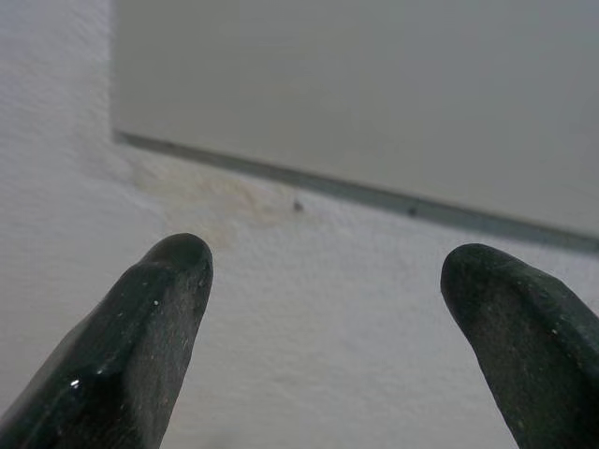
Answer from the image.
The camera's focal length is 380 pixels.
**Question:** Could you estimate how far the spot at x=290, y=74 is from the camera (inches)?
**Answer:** Around 7in.

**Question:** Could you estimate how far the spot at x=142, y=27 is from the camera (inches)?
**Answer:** Around 7in.

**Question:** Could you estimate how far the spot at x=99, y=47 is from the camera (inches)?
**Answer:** Around 7in.

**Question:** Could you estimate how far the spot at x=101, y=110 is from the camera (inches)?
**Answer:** Around 7in.

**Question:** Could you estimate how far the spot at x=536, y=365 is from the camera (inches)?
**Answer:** Around 3in.

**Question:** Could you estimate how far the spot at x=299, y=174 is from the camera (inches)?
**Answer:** Around 7in.

